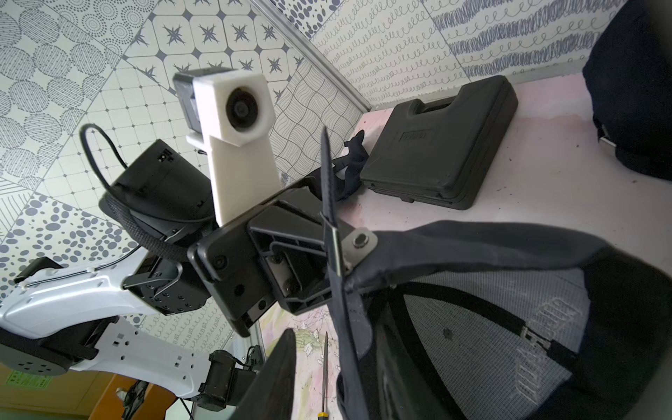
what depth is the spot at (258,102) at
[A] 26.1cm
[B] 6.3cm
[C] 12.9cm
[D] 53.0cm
[C]

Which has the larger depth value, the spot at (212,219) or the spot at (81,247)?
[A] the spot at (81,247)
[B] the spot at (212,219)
[A]

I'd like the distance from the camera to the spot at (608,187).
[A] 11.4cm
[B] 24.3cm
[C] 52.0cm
[B]

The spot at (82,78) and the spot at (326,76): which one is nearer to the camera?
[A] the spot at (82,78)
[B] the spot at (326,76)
[A]

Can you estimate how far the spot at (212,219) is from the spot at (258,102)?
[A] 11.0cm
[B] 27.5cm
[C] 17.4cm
[A]

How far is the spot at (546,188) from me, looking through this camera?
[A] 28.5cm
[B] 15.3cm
[A]

